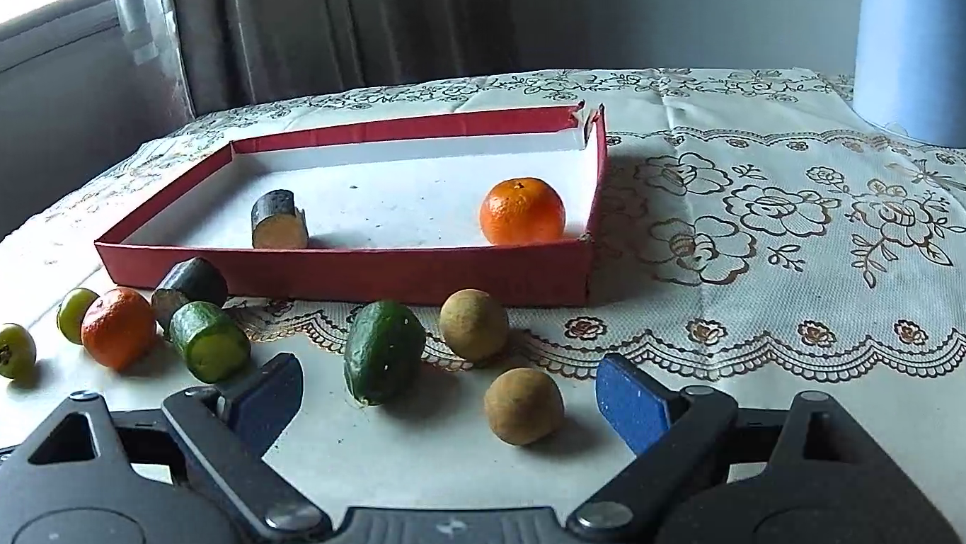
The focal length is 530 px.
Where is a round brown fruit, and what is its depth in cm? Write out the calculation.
Location: (523, 405)
Edge pixels: (487, 424), (558, 389)
Span in the image = √((558 − 487)² + (424 − 389)²) = 79 px
Real span ≈ 2.6 cm
Depth = focal length × real span / span in the image = 530 × 2.6 / 79 = 17.4 cm
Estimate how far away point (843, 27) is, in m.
0.768
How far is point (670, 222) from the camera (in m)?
0.285
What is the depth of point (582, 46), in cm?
122.3
